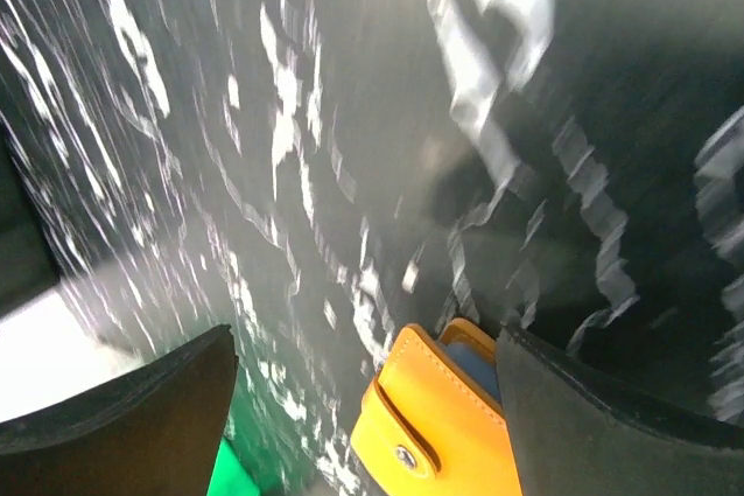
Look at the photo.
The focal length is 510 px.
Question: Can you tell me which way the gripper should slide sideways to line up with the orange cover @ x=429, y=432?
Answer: right

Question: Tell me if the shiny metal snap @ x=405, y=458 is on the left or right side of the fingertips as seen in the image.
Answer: right

